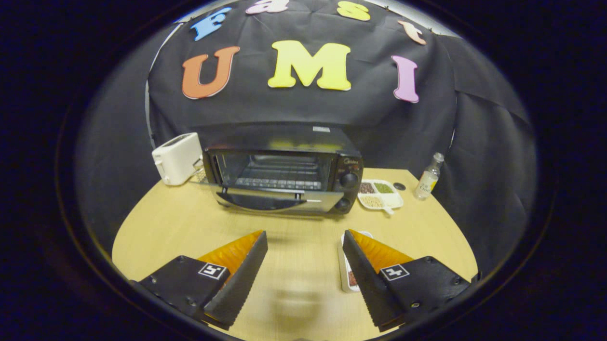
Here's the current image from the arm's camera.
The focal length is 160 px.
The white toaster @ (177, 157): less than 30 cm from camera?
No.

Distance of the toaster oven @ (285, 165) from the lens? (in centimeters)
It's 54.7 cm away.

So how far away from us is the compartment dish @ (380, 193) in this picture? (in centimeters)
Around 46.2 cm.

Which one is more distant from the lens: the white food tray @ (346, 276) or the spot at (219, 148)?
It's the spot at (219, 148).

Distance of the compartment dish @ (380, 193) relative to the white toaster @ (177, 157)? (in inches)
~29.0 in

